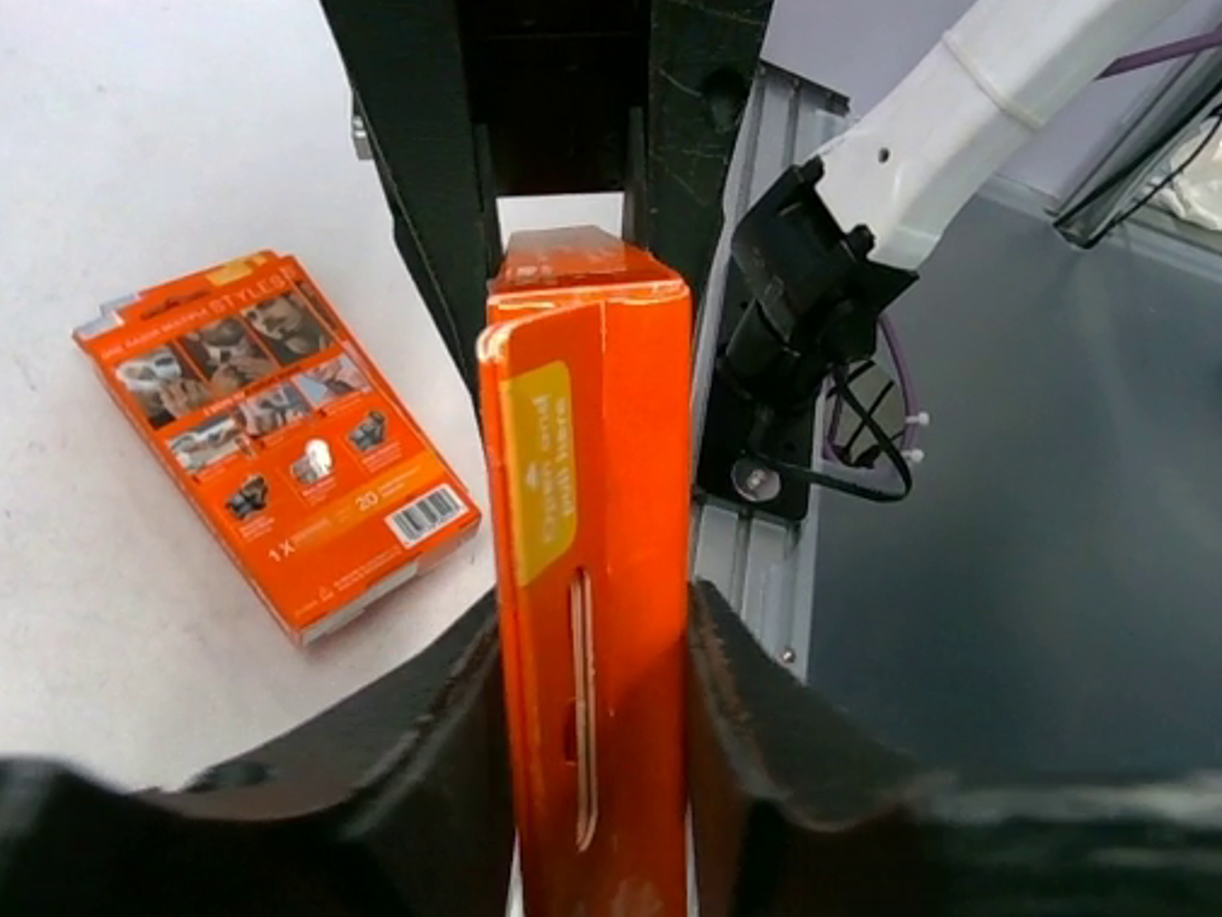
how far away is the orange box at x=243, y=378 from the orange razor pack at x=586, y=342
That's roughly 38.8 centimeters.
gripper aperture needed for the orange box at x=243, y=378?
10.7 centimeters, roughly.
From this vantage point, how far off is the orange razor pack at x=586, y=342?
Close to 10.7 centimeters.
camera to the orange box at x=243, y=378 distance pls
Maybe 44.8 centimeters.
